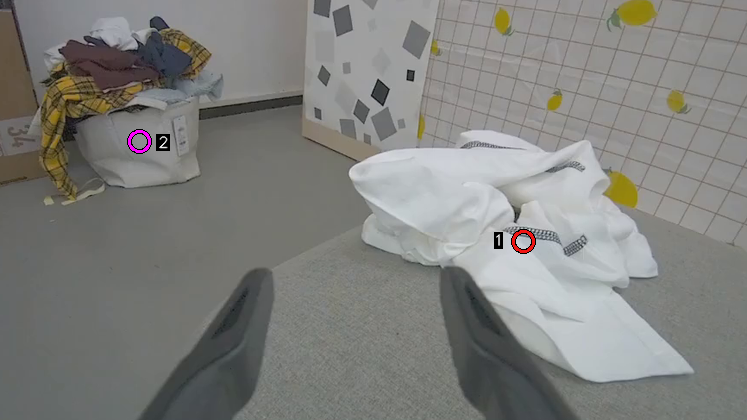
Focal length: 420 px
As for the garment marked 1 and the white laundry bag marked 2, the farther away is the white laundry bag.
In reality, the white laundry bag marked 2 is 33 cm wide.
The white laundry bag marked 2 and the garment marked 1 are 116 cm apart.
